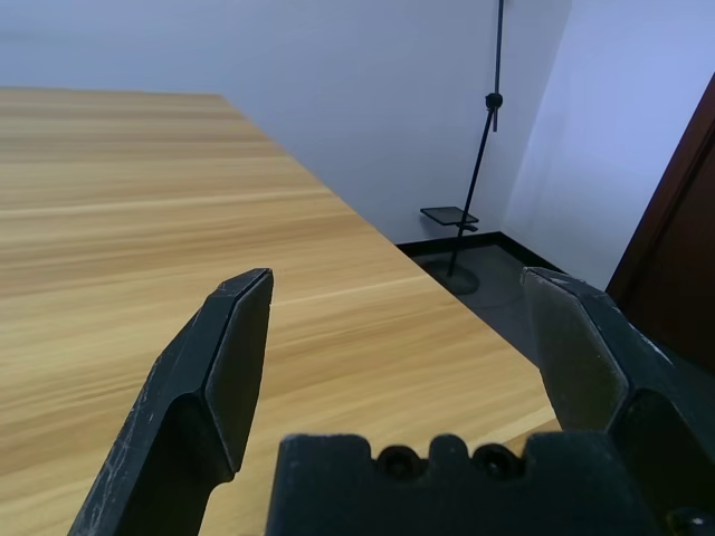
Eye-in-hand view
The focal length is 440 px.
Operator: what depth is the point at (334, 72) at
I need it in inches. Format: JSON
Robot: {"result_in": 56.1}
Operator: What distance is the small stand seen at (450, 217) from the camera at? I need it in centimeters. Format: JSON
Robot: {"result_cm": 193.1}
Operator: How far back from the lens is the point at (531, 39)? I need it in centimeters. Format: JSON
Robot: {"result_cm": 177.2}
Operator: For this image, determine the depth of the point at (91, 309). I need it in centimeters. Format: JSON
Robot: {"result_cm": 29.2}
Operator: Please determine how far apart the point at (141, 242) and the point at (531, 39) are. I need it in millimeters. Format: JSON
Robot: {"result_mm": 1895}
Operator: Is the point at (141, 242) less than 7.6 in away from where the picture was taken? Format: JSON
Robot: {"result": false}
